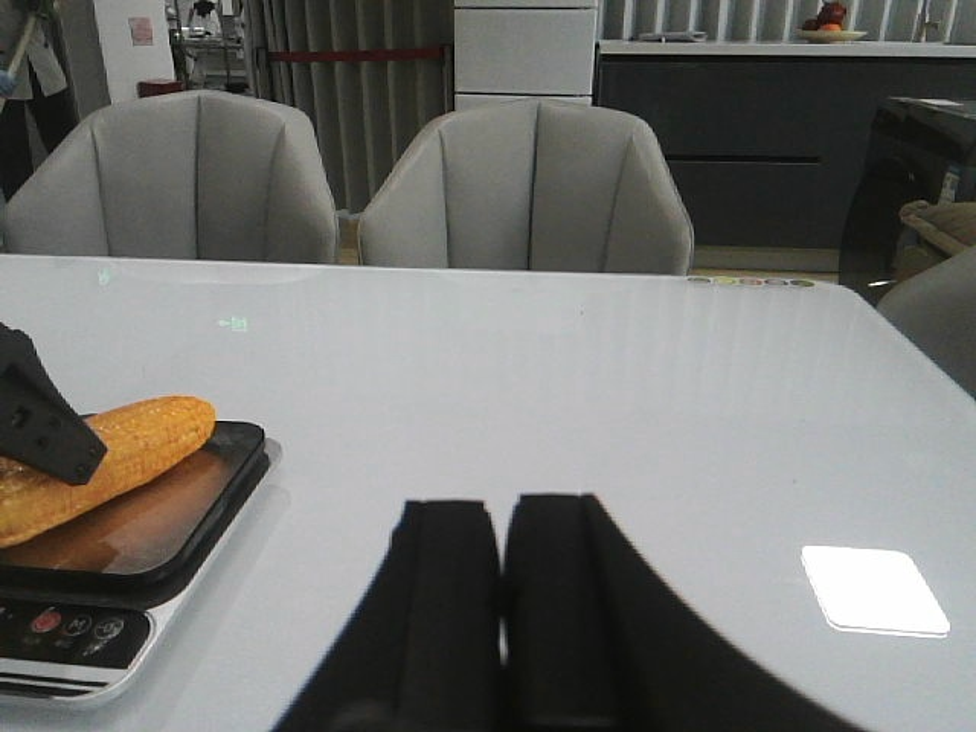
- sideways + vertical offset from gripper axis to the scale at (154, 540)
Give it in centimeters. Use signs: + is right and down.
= (-16, 14)
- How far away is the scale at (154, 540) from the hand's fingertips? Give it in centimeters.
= 30
